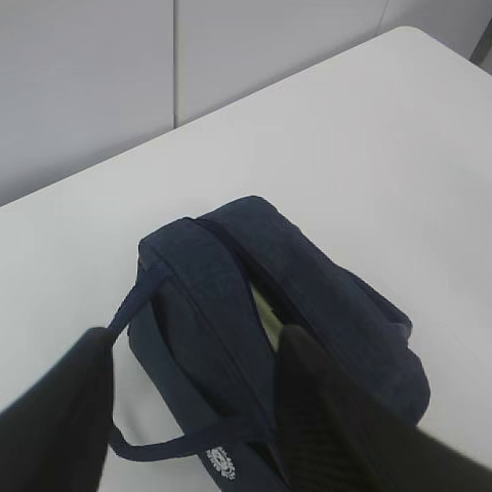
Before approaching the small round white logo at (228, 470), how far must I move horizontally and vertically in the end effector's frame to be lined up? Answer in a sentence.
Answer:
It's 29 mm to the right and 238 mm down.
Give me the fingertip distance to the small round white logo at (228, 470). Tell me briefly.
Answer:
Looks like 308 mm.
